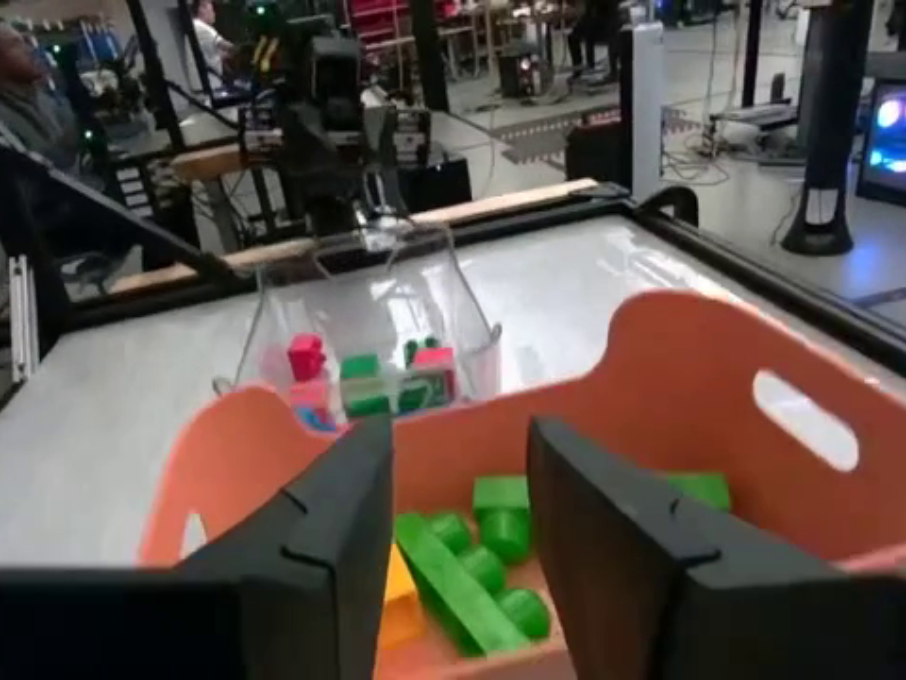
Moving straight along its axis, the tool tip reaches the level of the small orange block at x=402, y=624 after 13 centimeters.
Depth-wise, along the approach, the green block at x=474, y=620 lies in front of the fingers by 12 centimeters.
In the gripper's camera frame, the direction toward the green block at x=474, y=620 is down.
